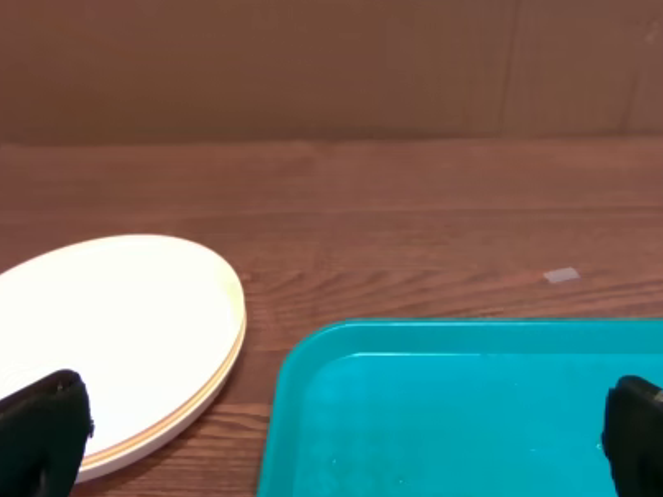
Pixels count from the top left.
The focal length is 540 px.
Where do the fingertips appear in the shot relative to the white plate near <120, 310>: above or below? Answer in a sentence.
In the shot, the fingertips are below the white plate near <120, 310>.
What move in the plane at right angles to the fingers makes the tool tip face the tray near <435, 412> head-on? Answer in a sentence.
The end effector points straight at the tray near <435, 412> after shifting 4.7 cm right and 15.3 cm down.
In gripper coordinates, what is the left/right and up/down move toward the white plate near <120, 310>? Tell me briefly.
Move 15.5 cm left and 14.9 cm down.
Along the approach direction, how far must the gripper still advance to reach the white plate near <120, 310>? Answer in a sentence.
Only counting the approach direction, the white plate near <120, 310> is forward of the fingertip plane by 22.6 cm.
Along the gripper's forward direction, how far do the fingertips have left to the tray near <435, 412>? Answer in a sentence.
Along where the gripper points, the separation between its tips and the tray near <435, 412> is 14.1 cm.
